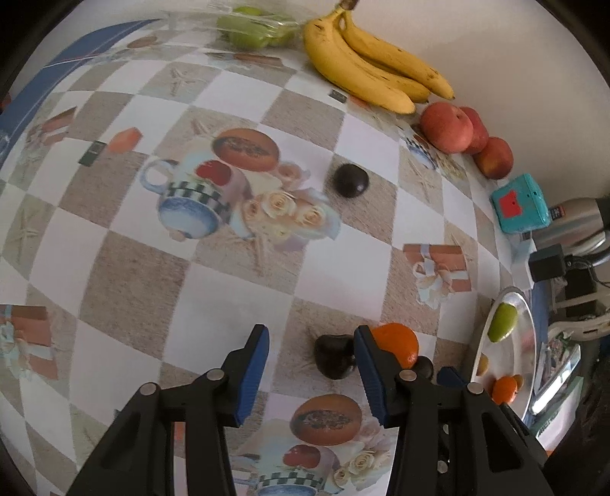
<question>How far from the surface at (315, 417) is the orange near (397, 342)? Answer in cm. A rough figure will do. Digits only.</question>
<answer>7</answer>
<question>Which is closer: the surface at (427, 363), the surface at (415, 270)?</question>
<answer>surface at (427, 363)</answer>
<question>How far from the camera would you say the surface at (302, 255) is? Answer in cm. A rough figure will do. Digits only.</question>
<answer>15</answer>
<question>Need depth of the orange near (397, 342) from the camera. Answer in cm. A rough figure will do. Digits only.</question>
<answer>13</answer>
